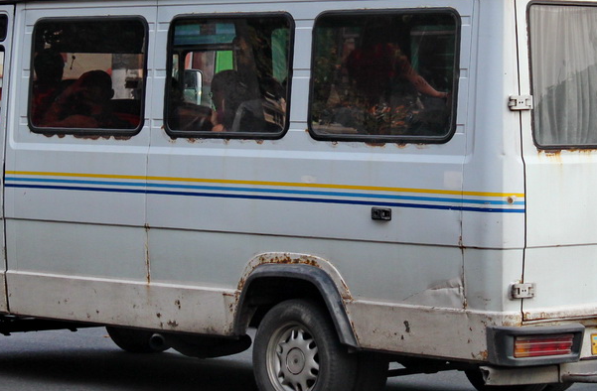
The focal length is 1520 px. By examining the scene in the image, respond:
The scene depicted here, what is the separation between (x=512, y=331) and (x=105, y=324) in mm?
2995

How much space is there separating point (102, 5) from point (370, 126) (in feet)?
7.28

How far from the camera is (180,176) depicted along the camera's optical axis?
29.7ft

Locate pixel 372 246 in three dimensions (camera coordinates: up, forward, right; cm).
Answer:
(-28, 818, 40)

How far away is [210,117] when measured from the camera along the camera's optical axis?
898 centimetres

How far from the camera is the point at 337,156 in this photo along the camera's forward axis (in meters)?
8.32

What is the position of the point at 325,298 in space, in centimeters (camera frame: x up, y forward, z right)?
(-56, 833, 15)

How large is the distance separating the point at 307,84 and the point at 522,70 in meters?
1.33

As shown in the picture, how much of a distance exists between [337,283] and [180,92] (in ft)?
5.37

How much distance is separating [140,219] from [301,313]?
51.9 inches

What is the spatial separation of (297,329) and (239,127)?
1.22 metres

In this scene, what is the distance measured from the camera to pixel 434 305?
7922mm

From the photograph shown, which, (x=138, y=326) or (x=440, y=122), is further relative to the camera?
(x=138, y=326)

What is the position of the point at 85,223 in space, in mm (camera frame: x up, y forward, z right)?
(-177, 9543, -1333)

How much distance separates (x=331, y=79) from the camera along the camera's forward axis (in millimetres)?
8452

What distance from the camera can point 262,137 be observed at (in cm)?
868

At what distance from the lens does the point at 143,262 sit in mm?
9273

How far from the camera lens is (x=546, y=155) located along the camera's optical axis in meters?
7.83

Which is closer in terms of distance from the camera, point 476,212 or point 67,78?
point 476,212

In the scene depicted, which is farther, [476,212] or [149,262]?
[149,262]

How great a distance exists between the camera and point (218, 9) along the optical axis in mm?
8958
